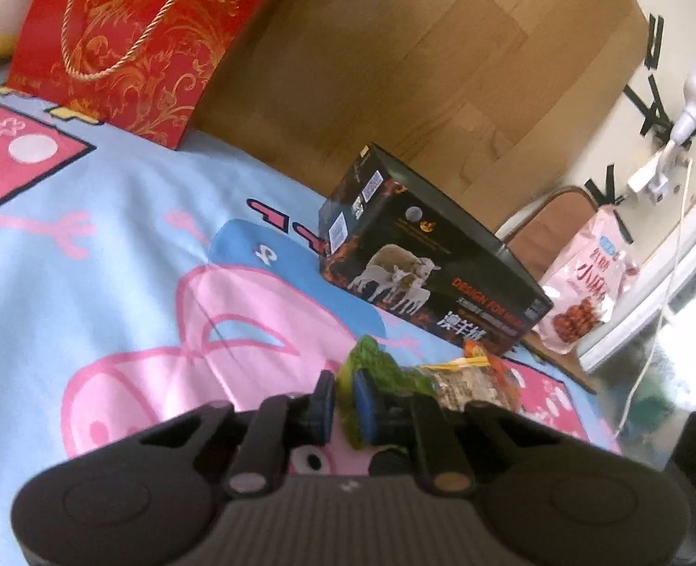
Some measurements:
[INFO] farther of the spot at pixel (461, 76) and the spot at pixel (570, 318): spot at pixel (570, 318)
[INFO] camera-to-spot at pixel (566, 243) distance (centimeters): 47.2
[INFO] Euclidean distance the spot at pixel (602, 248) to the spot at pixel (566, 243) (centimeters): 7.6
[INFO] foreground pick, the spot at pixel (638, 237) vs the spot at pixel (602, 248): spot at pixel (602, 248)
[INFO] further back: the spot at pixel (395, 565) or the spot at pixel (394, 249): spot at pixel (394, 249)
